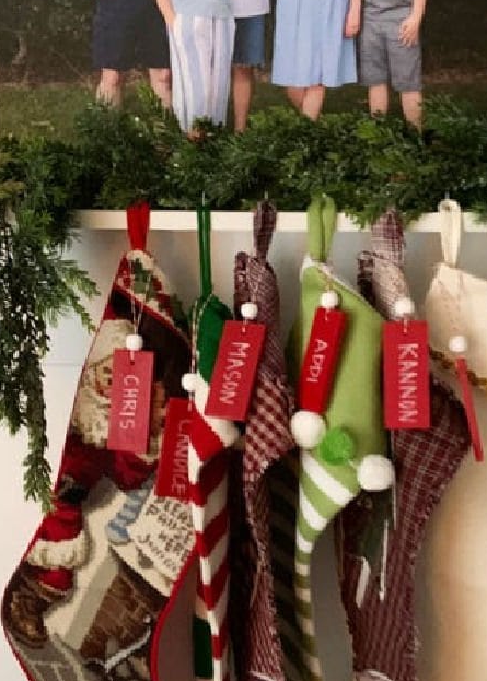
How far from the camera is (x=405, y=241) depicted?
3.49ft

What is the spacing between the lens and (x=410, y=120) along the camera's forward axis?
1.05 meters

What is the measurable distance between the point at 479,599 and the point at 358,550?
0.15 m

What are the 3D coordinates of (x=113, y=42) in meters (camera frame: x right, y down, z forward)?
(-0.14, -0.33, 1.06)

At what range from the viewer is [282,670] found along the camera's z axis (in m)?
1.01

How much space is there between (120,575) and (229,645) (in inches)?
6.4

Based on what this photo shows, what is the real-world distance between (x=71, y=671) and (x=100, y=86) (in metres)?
0.66

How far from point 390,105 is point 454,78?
0.08 meters

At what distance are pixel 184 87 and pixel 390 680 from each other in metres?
0.69

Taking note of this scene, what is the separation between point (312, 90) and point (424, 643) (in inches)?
25.8

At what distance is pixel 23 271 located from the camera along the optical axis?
98cm

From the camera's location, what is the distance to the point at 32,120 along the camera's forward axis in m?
1.08

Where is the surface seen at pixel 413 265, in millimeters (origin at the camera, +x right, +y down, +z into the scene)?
(196, -87, 1086)

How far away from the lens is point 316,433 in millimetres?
944

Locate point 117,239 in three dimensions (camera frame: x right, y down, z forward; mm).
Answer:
(-144, -115, 1092)

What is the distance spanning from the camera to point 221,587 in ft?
3.33

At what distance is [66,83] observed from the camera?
1.07 meters

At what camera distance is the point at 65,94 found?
1075 millimetres
